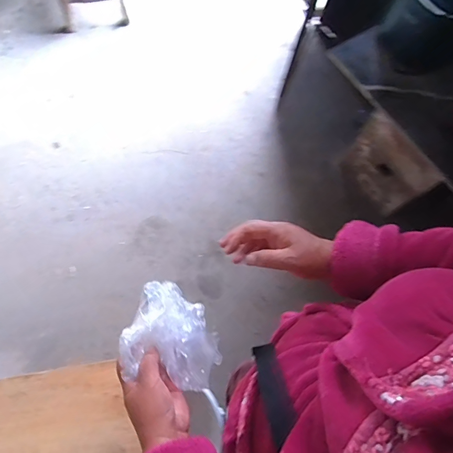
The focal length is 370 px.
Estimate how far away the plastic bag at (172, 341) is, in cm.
48.4
